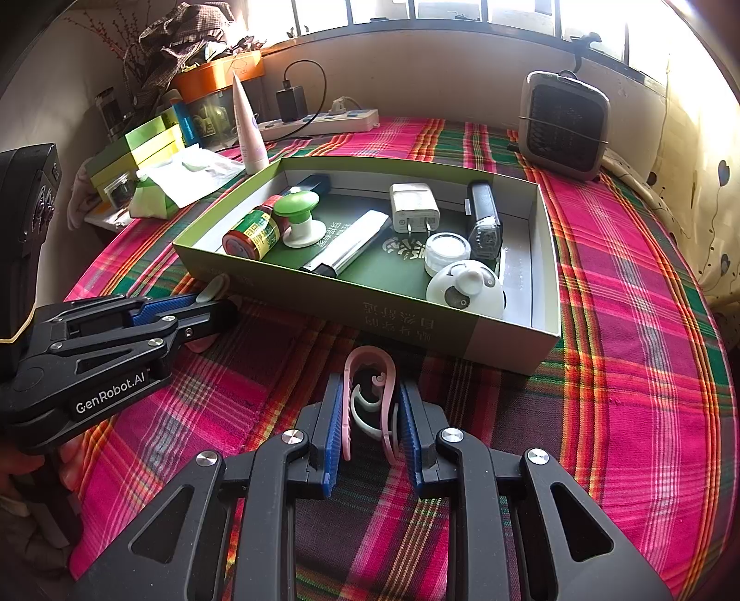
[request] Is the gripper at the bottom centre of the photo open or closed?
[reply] It is closed on a curved pink and white item.
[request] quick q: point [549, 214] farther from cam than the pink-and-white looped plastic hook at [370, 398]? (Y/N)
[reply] Y
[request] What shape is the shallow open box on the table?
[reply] Rectangular
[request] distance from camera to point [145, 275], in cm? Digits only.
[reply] 21.6
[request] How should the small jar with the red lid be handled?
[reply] Grip it gently but firmly around its sides so it doesn't slip or roll away.
